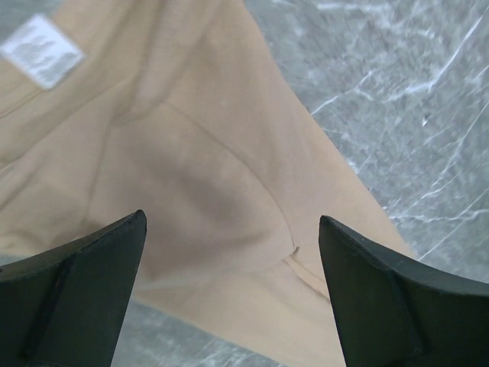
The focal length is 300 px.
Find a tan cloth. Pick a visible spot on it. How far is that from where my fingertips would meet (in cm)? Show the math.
Where the fingertips would meet: pixel (231, 221), depth ≈ 14.9 cm
Tan cloth: pixel (179, 124), depth ≈ 22.6 cm
Forward = object depth − fingertip depth = 22.6 − 14.9 = 7.7 cm
Right of the fingertips ≈ -4.3 cm
Down from the fingertips ≈ -6.4 cm
Straight-line distance = √(forward² + right² + down²) = √(7.7² + (-4.3)² + (-6.4)²) = 10.9 cm
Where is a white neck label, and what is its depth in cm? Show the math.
Location: (38, 47)
Edges: (22, 71), (61, 31)
Size in pixels = √((61 − 22)² + (71 − 31)²) = 56 px
Physical size ≈ 3.3 cm
Distance from the camera = focal length × physical size ÷ size in pixels = 300 × 3.3 ÷ 56 = 17.7 cm
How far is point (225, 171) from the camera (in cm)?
25.6
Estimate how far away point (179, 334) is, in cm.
29.1
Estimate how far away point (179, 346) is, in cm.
29.6
